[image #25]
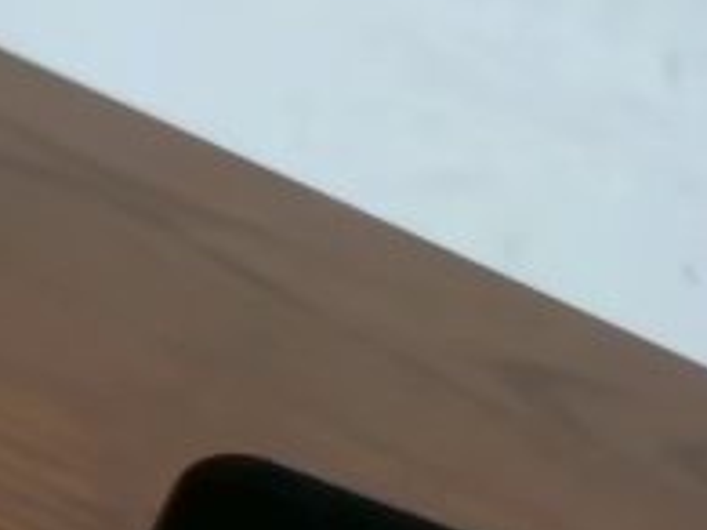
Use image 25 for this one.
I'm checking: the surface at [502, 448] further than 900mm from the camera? No.
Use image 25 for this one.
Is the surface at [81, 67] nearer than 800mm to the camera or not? Yes.
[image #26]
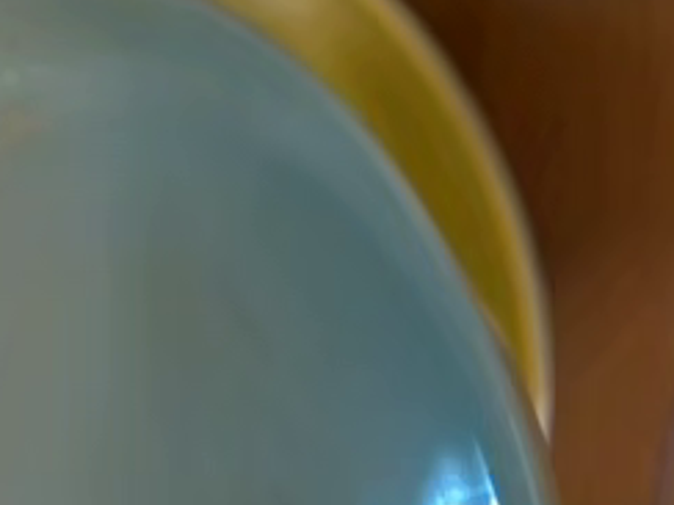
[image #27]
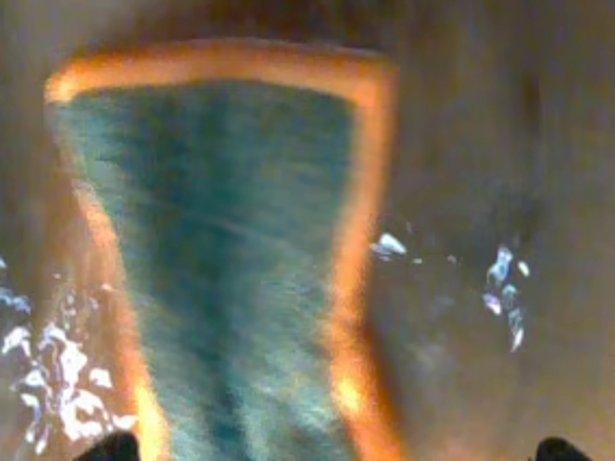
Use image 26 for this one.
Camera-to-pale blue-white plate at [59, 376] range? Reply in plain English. 156mm from the camera.
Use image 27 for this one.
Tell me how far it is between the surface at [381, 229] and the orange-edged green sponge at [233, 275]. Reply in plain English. 37mm or so.
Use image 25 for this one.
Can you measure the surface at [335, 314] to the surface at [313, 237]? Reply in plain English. ~71mm
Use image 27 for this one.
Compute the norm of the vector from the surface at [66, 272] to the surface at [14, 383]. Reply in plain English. About 29mm.
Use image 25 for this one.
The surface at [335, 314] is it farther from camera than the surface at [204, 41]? No.
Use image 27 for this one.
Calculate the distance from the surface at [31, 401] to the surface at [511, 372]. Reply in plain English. I get 104mm.
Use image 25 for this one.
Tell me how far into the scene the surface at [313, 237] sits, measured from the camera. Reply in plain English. Its depth is about 589mm.
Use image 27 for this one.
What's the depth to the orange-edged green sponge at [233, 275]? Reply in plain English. Depth: 118mm.
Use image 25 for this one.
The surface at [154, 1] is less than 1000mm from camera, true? Yes.
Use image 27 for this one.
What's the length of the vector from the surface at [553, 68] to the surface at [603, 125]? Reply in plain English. About 15mm apart.
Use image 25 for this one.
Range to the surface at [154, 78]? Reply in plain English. I'd say 626mm.
